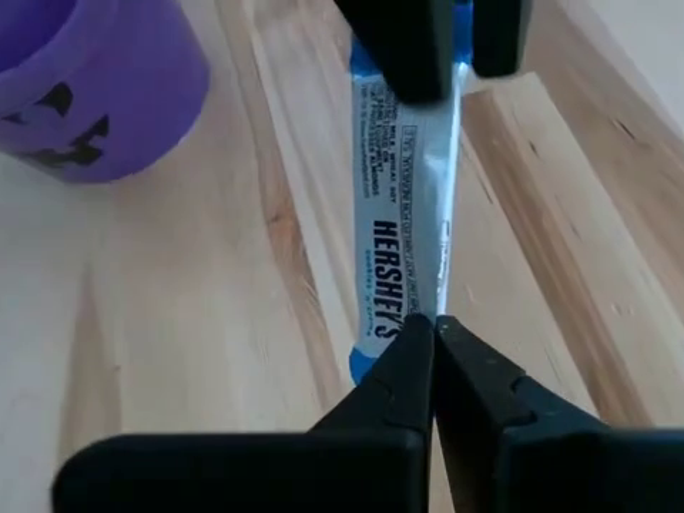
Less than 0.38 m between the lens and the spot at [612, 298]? yes
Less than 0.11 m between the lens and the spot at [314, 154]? no
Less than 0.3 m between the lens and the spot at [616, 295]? yes
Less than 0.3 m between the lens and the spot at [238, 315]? yes
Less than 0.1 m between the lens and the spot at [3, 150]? no
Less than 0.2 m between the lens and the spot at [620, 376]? yes
